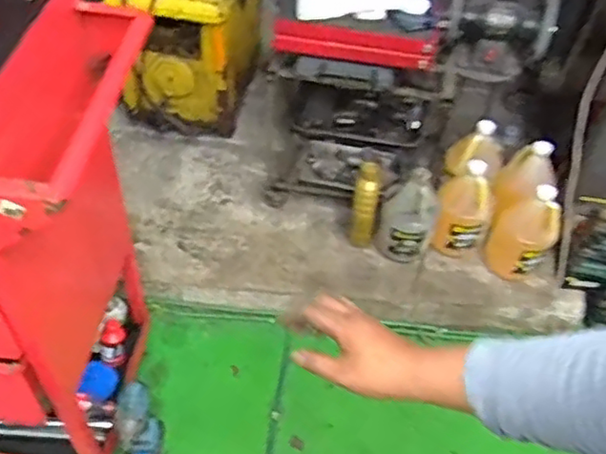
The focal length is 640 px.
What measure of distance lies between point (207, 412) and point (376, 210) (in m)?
0.679

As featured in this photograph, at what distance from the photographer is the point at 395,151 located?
1.920 metres

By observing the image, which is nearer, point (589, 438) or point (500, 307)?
point (589, 438)

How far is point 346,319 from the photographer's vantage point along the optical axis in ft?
2.138

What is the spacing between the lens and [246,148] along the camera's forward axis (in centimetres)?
203.0

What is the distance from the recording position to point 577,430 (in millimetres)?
498

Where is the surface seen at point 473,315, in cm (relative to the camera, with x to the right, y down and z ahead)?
(45.9, 23.9, 171.4)

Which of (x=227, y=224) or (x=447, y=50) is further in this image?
(x=227, y=224)

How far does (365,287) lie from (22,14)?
1083 mm

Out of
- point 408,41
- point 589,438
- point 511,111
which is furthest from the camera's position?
point 511,111

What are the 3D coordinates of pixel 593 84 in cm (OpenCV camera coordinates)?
(67.3, -32.8, 153.1)

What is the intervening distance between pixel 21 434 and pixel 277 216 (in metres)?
0.917

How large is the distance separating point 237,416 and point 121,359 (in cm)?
31.1

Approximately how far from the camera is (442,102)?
5.096ft

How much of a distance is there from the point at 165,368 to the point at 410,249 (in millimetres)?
709

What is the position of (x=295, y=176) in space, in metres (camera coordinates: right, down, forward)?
(-0.023, -0.143, 1.874)

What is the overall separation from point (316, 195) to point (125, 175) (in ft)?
1.873

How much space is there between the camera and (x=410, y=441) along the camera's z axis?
1.495 m

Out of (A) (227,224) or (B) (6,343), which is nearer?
(B) (6,343)

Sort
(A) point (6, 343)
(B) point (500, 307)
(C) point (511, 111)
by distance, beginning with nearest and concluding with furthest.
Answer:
(A) point (6, 343) → (B) point (500, 307) → (C) point (511, 111)

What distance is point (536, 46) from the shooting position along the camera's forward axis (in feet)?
5.129

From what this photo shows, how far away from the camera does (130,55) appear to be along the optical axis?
1029 millimetres

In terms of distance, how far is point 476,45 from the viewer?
5.196 feet
